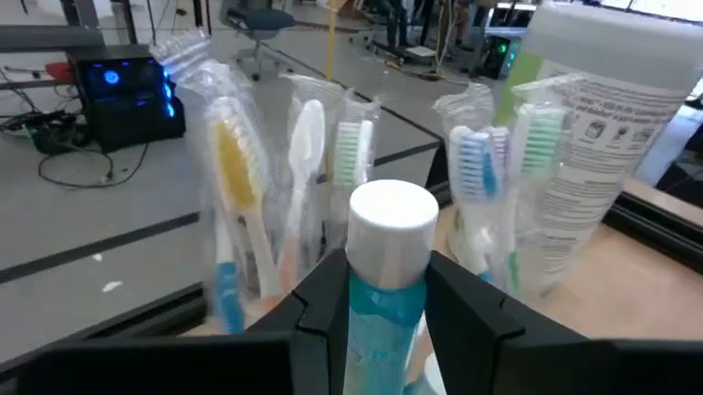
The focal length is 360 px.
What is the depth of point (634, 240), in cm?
39.4
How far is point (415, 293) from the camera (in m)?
0.098
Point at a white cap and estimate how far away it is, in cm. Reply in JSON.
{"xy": [393, 209], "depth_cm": 9.3}
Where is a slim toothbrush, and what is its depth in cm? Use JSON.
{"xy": [305, 151], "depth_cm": 13.3}
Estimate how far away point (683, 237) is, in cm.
38.4
